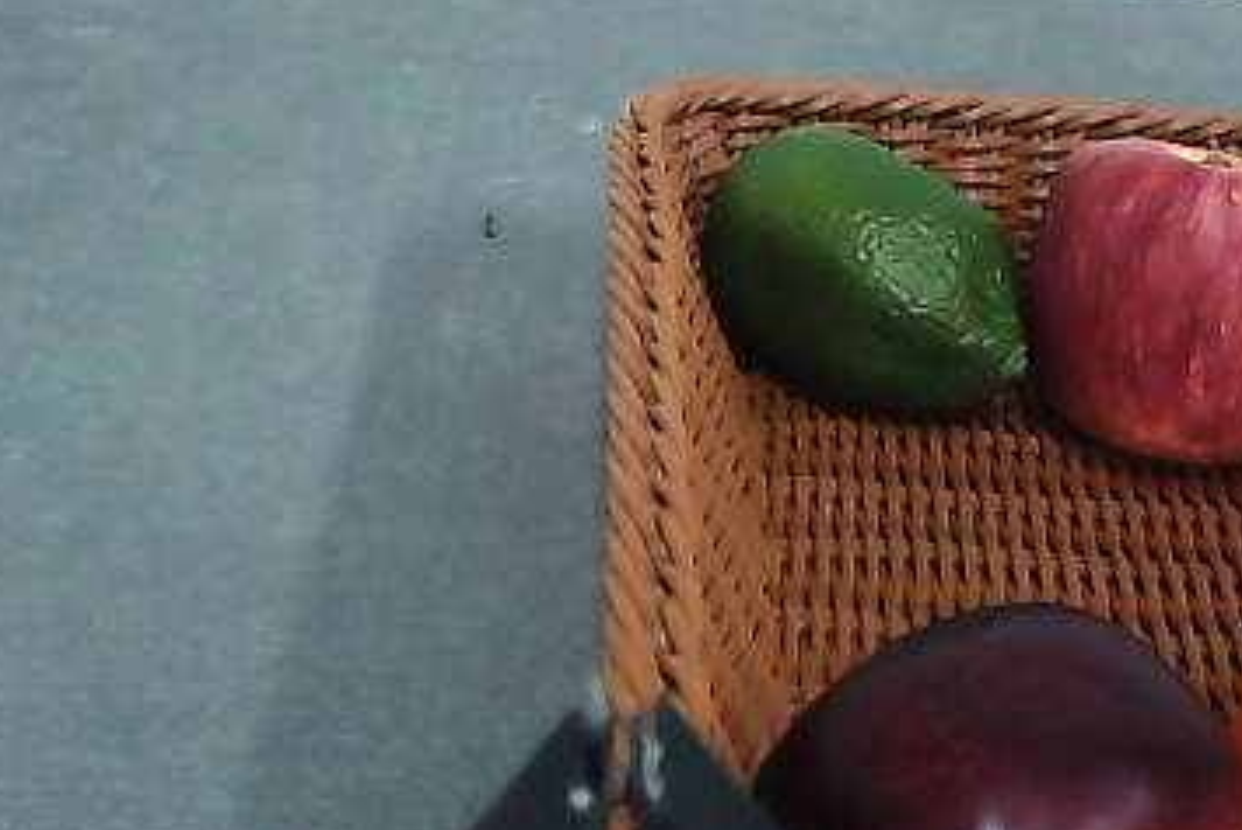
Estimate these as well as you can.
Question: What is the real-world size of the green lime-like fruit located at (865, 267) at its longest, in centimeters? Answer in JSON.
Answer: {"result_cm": 8.3}

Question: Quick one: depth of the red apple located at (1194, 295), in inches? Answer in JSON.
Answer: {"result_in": 13.0}

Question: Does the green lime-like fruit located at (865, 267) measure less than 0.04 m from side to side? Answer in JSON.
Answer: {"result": false}

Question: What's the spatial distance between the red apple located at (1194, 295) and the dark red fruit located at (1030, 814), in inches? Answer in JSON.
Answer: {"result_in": 6.4}

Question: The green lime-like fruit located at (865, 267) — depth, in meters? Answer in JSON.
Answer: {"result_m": 0.349}

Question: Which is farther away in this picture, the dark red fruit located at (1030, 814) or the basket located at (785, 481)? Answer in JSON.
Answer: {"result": "basket"}

